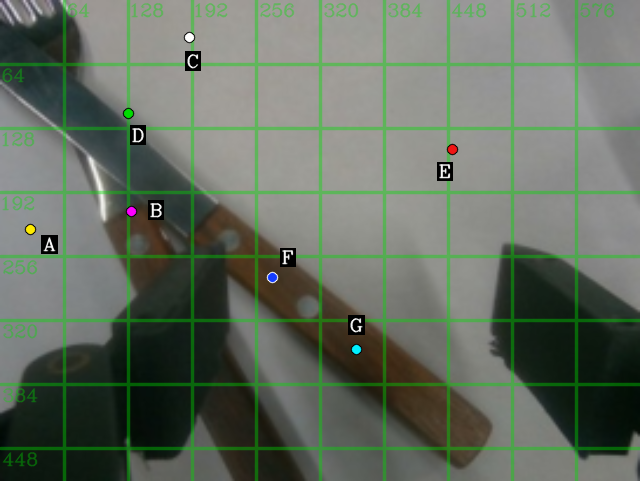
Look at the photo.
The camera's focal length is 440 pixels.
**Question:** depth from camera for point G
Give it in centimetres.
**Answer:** 11.8

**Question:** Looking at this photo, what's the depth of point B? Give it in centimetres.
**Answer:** 11.7

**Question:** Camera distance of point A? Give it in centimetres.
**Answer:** 12.5

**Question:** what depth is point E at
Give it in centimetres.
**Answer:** 13.5

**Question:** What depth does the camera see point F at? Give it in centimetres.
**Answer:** 11.9

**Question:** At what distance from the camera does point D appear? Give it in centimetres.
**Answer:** 13.0

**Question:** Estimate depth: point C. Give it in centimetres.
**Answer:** 13.3

